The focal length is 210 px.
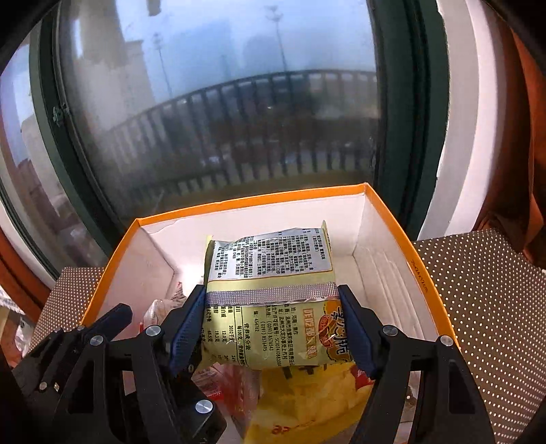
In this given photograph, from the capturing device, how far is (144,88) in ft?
0.946

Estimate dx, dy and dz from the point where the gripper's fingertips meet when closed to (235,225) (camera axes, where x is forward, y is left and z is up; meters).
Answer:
(0.113, 0.043, 0.046)

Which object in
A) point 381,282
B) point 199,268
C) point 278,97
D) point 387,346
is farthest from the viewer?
point 278,97

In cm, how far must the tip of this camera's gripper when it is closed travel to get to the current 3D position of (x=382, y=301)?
13.2

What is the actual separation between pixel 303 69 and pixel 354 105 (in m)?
0.117

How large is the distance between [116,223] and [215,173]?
36.3 centimetres

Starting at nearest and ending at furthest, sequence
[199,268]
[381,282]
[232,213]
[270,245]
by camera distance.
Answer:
[270,245]
[381,282]
[232,213]
[199,268]

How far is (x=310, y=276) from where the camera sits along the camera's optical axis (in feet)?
0.352

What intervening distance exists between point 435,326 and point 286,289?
0.358 ft

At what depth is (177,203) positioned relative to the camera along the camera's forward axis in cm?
48.4

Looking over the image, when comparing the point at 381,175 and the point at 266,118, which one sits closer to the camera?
the point at 266,118

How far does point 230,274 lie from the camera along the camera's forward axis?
114 millimetres

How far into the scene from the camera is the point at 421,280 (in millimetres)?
122

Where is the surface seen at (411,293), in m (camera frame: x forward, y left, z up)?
(0.135, -0.111, -0.047)

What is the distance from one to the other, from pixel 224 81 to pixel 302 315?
0.389 m

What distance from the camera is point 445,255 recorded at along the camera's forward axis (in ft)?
0.793

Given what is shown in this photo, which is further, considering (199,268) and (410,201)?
(410,201)

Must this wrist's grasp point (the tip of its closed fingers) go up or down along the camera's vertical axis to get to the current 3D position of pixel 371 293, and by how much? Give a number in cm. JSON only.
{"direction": "down", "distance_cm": 3.1}

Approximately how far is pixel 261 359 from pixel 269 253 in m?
0.059

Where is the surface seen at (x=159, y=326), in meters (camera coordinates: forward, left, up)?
(0.075, 0.048, -0.040)

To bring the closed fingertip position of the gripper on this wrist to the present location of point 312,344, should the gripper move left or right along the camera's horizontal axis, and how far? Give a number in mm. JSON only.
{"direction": "right", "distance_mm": 18}

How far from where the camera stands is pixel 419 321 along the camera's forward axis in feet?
0.393

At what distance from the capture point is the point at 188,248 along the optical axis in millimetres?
269

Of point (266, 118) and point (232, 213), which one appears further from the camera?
point (266, 118)

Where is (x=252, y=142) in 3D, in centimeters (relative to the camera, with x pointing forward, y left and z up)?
(38.6, 3.8, 18.0)

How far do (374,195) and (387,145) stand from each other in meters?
0.240

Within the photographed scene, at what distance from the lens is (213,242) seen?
0.132 meters
